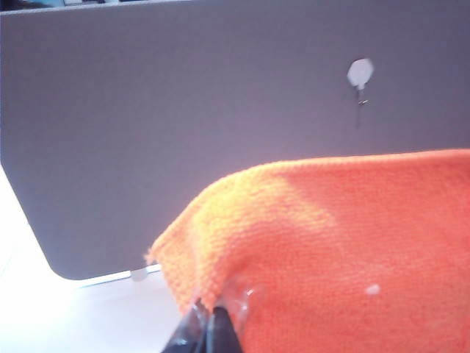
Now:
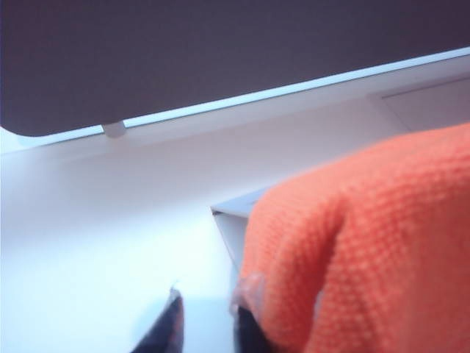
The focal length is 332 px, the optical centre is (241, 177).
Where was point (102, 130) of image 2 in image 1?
[130, 274]
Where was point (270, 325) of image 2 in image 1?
moved
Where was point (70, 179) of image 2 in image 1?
[98, 317]
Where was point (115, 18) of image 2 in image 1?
[151, 197]
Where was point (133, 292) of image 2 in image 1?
out of view
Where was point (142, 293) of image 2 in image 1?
out of view
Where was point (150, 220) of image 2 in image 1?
out of view
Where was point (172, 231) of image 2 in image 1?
out of view
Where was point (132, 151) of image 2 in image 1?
[151, 293]
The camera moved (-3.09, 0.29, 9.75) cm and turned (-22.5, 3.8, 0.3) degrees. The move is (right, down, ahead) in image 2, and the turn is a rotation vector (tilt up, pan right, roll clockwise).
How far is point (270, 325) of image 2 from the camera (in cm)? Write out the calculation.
Match in image 1: it moved, so can't triangulate
Depth by eye ~ 7.8 cm
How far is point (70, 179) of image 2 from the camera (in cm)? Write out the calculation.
Match in image 1: (98, 317)
Lens distortion: small
Corrected for the turn = (98, 317) rotated by (22.5, -3.8, -0.3) degrees = (84, 182)
Disparity in x = 84 - 70 = 14 px
Pixels from centre = 84 - 241 = -157 px
Depth = (focal length * move right - pixels from centre * move ahead) / disparity = (332 * (-3.09) - (-157) * 9.75) / 14 = (-1025.88 - (-1530.75)) / 14 = 504.87 / 14 = 36.1 cm
